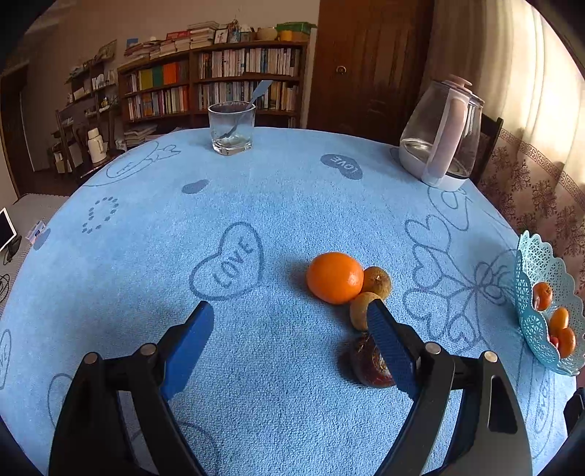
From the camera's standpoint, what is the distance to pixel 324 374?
0.126m

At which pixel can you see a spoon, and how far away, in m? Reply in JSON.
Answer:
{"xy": [230, 128], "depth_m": 0.307}

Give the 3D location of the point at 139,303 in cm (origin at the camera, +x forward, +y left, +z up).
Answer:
(14.2, 11.8, -4.8)

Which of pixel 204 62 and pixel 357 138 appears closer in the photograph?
pixel 357 138

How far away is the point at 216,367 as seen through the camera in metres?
0.122

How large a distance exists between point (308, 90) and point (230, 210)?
5.203 feet

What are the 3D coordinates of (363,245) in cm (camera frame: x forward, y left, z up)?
(20.9, -7.0, -0.4)

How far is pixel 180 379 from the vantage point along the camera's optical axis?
68 mm

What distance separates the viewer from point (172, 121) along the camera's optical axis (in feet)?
5.021

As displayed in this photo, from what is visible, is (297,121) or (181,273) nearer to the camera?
(181,273)

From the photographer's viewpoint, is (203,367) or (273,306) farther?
(273,306)

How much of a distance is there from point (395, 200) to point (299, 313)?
0.202 meters

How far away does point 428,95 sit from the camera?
0.272m

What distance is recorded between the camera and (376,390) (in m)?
0.118

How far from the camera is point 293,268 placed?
184mm

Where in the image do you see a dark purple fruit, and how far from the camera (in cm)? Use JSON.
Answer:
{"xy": [368, 363], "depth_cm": 11.6}

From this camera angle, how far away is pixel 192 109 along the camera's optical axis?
1400mm

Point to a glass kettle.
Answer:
(439, 147)

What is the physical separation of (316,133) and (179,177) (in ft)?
0.934

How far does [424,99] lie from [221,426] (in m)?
0.491
